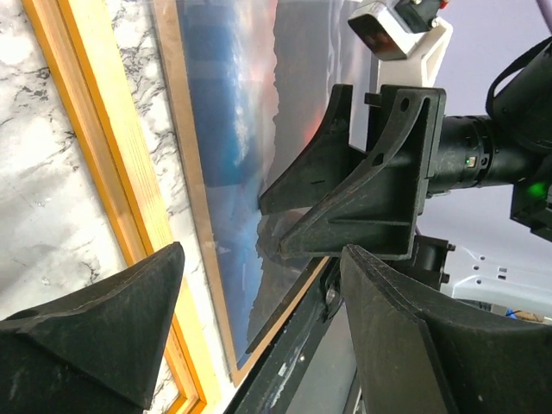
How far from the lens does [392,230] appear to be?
218 mm

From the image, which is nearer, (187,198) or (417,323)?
(417,323)

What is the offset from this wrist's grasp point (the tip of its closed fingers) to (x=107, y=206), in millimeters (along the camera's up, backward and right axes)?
(21, -17, -78)

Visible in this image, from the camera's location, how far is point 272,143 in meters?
0.287

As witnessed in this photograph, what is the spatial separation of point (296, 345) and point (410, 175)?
0.309m

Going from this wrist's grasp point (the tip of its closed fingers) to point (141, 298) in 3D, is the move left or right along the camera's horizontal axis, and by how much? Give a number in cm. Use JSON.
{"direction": "left", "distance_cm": 3.6}

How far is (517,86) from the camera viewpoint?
0.213 metres

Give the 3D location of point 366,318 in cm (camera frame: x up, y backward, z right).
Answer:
(-3.6, -11.2, 2.9)

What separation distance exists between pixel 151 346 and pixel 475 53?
66.3 centimetres

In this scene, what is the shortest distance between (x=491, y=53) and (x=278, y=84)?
0.473 m

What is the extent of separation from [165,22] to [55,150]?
0.089 m

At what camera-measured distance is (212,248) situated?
24.4cm

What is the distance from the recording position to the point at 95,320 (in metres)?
0.077

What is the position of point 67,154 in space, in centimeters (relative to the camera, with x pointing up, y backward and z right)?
(2.5, -14.7, -9.3)

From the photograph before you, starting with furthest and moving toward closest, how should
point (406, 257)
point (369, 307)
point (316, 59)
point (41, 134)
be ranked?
point (316, 59) > point (406, 257) > point (41, 134) > point (369, 307)

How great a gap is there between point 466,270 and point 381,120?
29.7 cm

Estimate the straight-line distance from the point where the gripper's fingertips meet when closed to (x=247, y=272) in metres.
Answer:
0.146

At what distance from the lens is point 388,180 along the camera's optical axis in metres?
0.204

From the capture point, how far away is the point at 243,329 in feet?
0.988

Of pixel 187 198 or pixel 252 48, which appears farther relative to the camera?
pixel 252 48

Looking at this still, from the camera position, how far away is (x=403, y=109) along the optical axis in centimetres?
19.1

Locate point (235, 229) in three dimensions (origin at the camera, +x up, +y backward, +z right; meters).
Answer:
(-0.015, -0.265, -0.033)

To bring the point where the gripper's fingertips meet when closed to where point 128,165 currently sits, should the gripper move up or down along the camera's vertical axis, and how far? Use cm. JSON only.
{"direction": "up", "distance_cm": 4.1}

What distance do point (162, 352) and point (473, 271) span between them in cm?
43.1

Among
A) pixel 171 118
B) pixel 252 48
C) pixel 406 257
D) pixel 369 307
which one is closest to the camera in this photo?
pixel 369 307

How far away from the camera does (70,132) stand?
0.146 metres

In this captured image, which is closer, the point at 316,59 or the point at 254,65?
the point at 254,65
